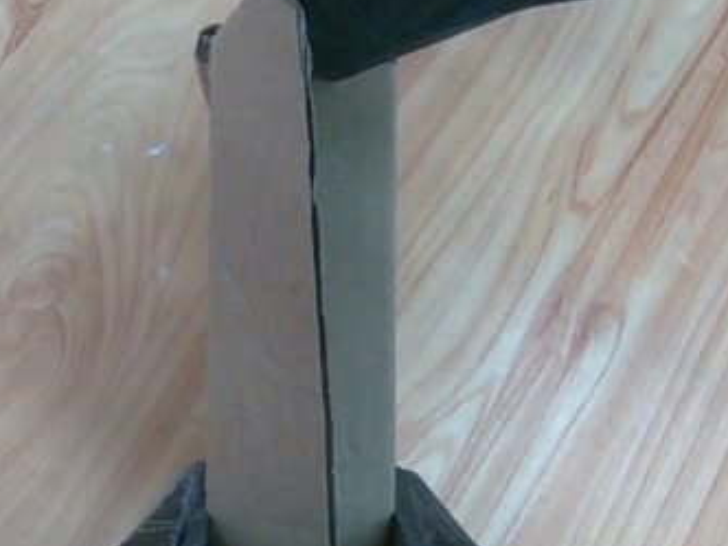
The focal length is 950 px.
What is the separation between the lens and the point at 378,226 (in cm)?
12.2

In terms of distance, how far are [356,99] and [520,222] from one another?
0.101 m

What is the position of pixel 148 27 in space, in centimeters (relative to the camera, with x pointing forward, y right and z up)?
(21.4, -4.8, 5.4)

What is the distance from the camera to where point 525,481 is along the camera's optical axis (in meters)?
0.206

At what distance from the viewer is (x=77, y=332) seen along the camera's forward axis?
19.8 cm

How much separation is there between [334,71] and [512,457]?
0.114 m

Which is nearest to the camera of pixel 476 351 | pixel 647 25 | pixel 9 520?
pixel 9 520

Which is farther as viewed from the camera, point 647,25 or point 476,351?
point 647,25

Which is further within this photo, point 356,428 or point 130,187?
point 130,187

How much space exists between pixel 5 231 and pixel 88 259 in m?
0.019

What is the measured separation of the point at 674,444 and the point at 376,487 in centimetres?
12.1

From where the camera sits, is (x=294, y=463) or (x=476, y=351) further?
(x=476, y=351)

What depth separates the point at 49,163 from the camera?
0.204 m

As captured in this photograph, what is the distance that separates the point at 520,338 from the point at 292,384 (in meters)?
0.109

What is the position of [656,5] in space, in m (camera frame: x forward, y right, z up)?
(0.232, 0.068, 0.062)

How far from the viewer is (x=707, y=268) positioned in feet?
0.726

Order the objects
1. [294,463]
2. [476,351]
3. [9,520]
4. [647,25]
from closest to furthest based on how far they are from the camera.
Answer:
[294,463]
[9,520]
[476,351]
[647,25]

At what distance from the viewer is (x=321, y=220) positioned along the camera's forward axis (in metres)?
0.115

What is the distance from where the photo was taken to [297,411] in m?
0.111

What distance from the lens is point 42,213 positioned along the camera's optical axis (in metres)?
0.202

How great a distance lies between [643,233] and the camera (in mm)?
221

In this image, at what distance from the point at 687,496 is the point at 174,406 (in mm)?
115

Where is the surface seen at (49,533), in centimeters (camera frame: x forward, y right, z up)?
(18.9, -6.6, -5.4)
